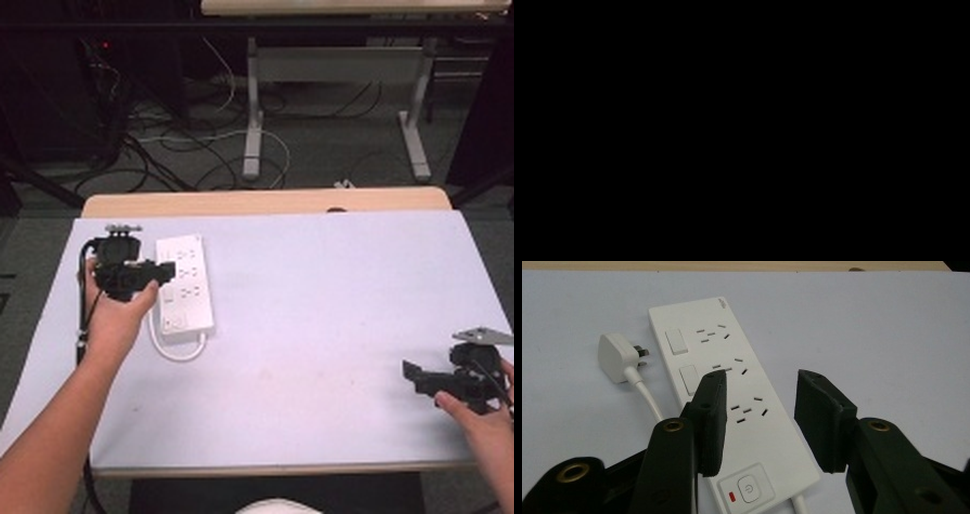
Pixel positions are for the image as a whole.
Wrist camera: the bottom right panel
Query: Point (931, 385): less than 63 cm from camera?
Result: Yes
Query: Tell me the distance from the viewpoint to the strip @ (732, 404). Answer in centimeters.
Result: It's about 20.6 cm away.
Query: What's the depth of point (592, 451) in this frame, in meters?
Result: Close to 0.189 m.
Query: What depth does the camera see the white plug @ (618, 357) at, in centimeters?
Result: The depth is 19.6 cm.
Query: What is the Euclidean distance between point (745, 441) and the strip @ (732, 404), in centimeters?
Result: It comes to 3.4 cm.
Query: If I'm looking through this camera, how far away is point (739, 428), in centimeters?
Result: Approximately 19.7 cm.
